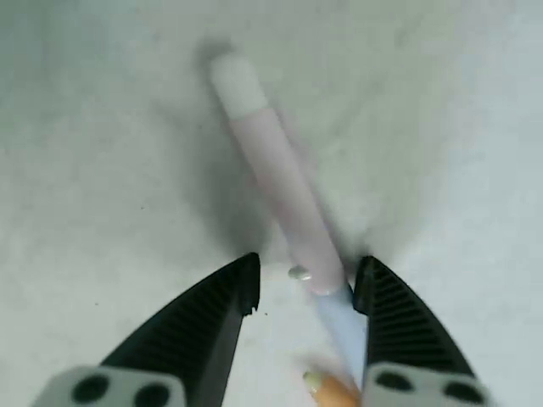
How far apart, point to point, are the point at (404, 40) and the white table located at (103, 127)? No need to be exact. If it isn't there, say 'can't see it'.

~0.09 metres

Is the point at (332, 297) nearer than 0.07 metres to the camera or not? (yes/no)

no

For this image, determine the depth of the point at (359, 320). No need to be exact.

~0.14 metres

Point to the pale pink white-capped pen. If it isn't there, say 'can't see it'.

(271, 162)

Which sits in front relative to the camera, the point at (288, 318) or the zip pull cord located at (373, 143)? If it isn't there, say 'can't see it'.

can't see it

